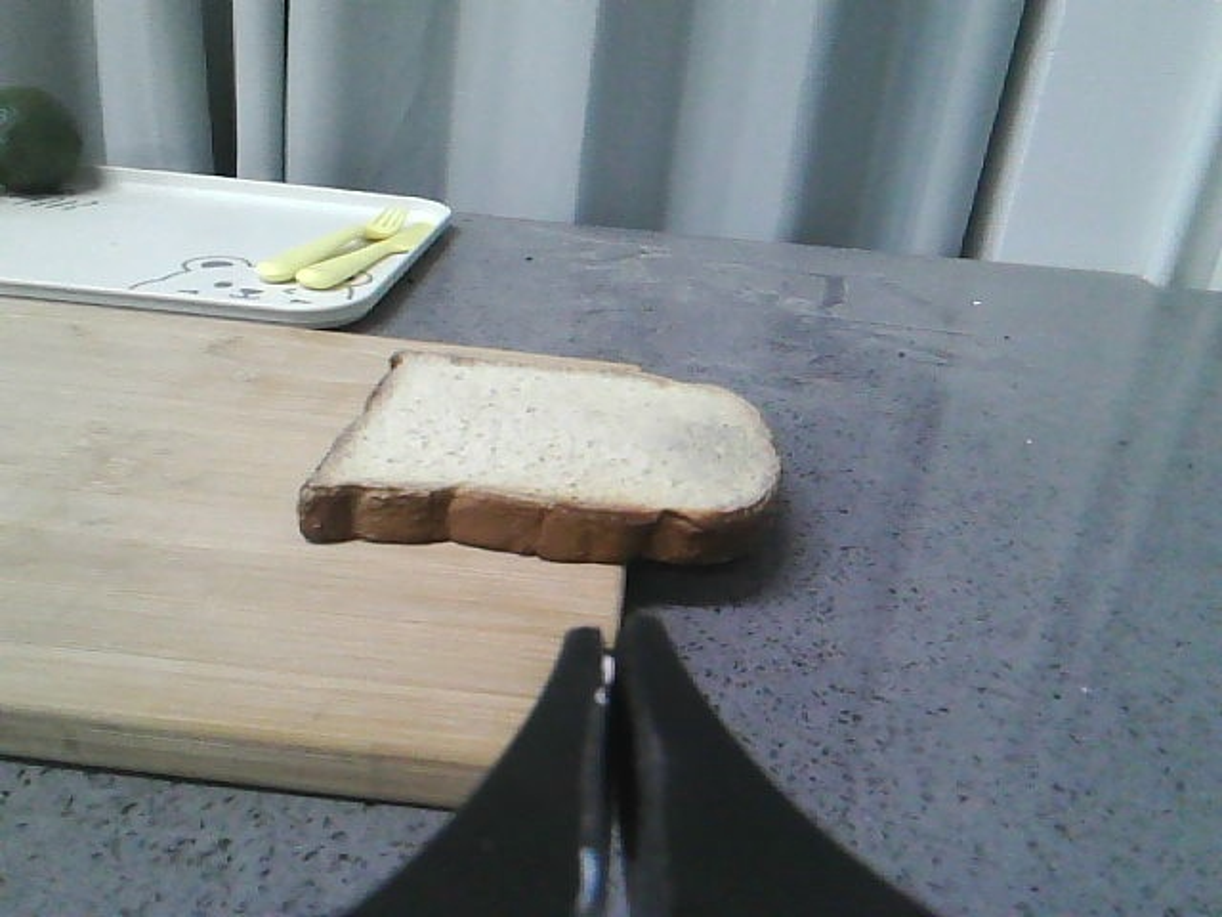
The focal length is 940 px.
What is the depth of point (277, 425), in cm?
33.2
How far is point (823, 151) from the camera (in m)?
0.727
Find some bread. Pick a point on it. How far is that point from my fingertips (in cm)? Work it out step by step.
Where the fingertips would meet: pixel (629, 694), depth ~ 11.7 cm
Bread: pixel (556, 449), depth ~ 29.4 cm
Forward = object depth - fingertip depth = 29.4 - 11.7 = 17.7 cm
Right of the fingertips ~ -1.8 cm
Down from the fingertips ~ -2.8 cm
Straight-line distance = sqrt(forward**2 + right**2 + down**2) = sqrt(17.7**2 + (-1.8)**2 + (-2.8)**2) = 18.0 cm
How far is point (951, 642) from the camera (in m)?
0.276
